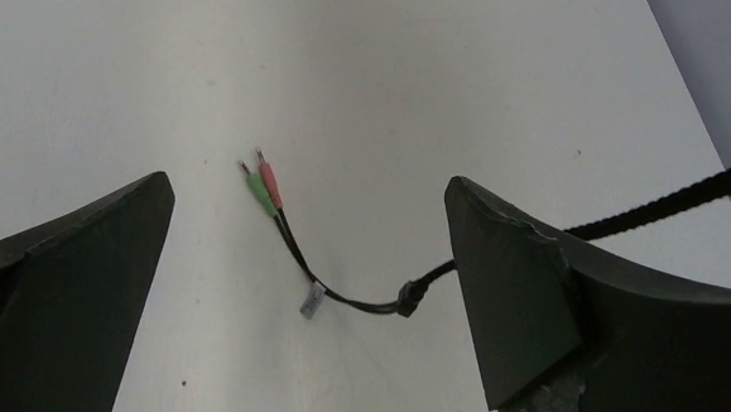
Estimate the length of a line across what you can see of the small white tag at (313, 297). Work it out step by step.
Physical size: about 2.3 cm
Edge pixels: (305, 316), (320, 284)
Size in the image = sqrt((320 - 305)^2 + (316 - 284)^2) = 35 px
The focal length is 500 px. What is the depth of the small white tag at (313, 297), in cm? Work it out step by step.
Depth = focal length * physical size / size in the image = 500 * 2.3 / 35 = 32.9 cm
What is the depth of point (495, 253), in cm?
10.8
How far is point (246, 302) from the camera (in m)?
0.32
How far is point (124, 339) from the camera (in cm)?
11.8
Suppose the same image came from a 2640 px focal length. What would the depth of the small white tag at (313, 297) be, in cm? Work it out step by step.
Depth = focal length * physical size / size in the image = 2640 * 2.3 / 35 = 173.5 cm
